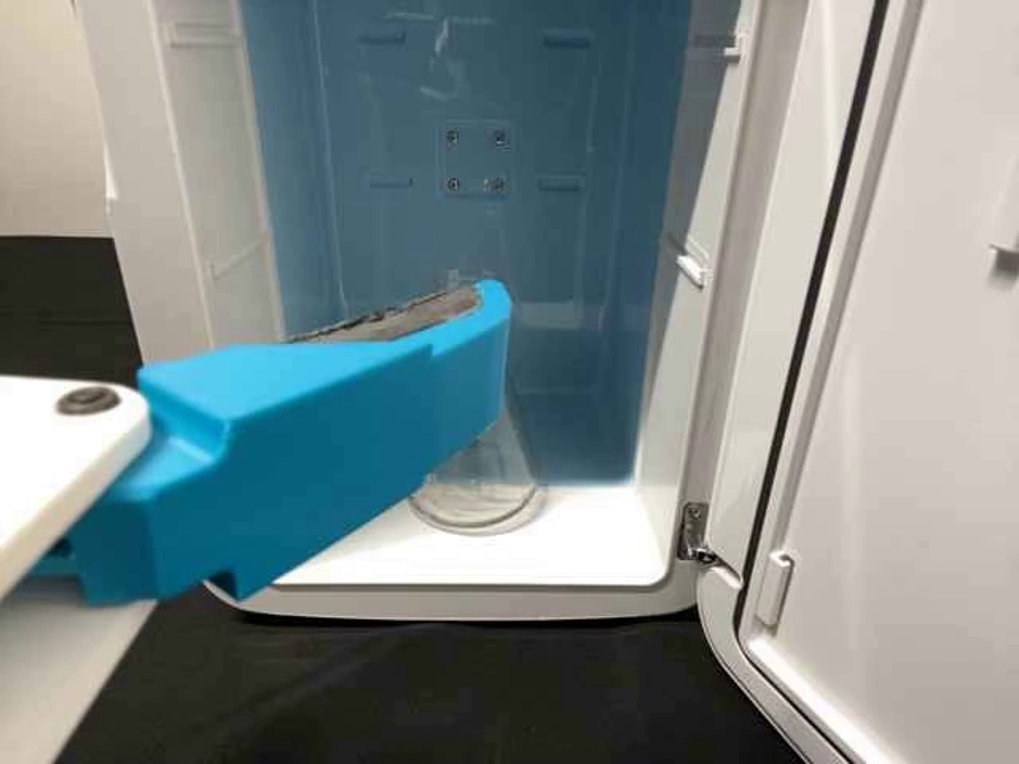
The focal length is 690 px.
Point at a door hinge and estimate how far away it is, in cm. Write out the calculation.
Pixel: (694, 549)
Opposite edges: (698, 502), (698, 561)
Size in the image = 561 − 502 = 59 px
Real size ≈ 2.7 cm
Distance from the camera = focal length × real size ÷ size in the image = 690 × 2.7 ÷ 59 = 31.6 cm
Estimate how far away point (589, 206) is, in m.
0.460
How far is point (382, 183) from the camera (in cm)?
45.3
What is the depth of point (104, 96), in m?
0.251
